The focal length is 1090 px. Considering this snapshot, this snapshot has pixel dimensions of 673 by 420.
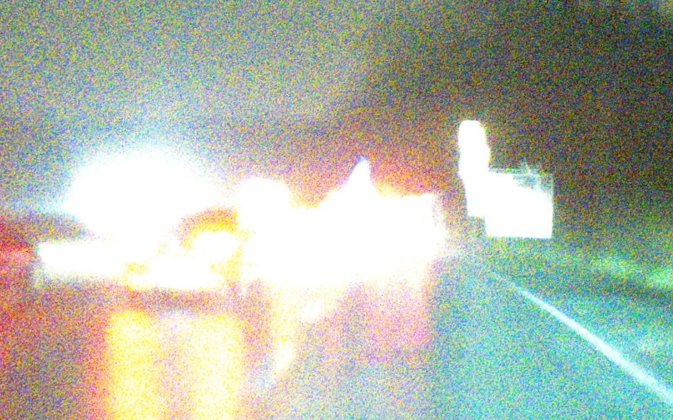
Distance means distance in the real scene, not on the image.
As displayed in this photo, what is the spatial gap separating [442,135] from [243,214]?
2530 centimetres

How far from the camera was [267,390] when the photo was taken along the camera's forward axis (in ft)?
30.3

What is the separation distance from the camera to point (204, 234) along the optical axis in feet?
51.2

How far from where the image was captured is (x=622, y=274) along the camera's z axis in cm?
2626

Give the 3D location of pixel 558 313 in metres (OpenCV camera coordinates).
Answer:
(3.07, 1.37, 14.89)

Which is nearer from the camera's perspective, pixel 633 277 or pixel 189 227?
pixel 189 227

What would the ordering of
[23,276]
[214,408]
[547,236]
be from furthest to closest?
1. [547,236]
2. [23,276]
3. [214,408]

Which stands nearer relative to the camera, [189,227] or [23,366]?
[23,366]

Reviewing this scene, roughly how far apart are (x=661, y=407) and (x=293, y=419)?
9.03 feet

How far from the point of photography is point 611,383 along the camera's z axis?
937 cm

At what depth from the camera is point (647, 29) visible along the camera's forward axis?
42.4 metres

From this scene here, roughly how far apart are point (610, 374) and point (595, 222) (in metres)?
23.1

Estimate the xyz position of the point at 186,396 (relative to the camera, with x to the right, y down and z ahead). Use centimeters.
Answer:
(-117, 139, 877)

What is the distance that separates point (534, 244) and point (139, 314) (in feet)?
80.7

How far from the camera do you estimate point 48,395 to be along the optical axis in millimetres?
9022

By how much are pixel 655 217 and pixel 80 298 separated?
16.7 metres

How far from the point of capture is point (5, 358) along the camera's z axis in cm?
1114

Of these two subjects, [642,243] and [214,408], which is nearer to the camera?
[214,408]

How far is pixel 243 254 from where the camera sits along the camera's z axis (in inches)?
622

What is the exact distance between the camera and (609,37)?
139ft

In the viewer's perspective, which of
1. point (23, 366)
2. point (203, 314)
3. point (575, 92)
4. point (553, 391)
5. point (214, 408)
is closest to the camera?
point (214, 408)

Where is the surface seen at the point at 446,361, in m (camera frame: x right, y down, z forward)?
(1.06, 1.40, 10.56)

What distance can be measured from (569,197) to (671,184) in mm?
9101
